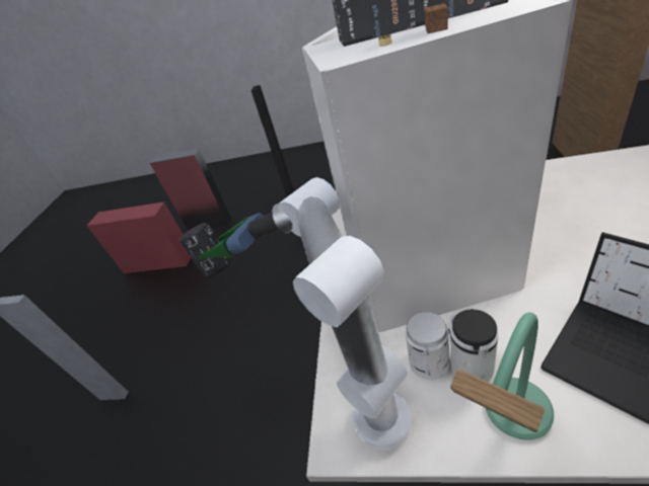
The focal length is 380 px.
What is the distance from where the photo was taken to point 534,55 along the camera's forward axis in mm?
588

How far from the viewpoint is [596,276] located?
0.811 meters

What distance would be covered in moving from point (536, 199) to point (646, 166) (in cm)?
73.0

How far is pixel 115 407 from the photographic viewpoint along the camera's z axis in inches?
74.86

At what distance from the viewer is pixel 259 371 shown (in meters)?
1.879

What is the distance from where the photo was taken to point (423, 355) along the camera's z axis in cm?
75.9

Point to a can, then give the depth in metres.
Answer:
(201,245), 0.859 metres

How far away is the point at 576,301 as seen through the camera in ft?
2.905

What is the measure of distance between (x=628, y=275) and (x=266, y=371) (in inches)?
60.43

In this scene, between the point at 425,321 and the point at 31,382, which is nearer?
the point at 425,321

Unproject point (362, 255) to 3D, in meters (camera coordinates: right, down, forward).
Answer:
(0.050, 0.017, 0.500)

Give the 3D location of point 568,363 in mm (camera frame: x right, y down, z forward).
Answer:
(494, 246, 768)

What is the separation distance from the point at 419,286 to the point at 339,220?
0.528 meters

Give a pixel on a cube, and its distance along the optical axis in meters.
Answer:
(436, 18), 0.561 meters

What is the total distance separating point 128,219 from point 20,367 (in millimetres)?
1068

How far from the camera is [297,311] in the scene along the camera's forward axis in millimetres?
2123

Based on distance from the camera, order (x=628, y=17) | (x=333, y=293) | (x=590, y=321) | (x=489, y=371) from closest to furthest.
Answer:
(x=333, y=293) → (x=489, y=371) → (x=590, y=321) → (x=628, y=17)

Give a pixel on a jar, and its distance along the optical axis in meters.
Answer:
(428, 345), 0.739 meters

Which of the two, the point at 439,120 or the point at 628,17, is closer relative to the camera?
the point at 439,120

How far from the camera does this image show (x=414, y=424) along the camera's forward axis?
0.755 metres
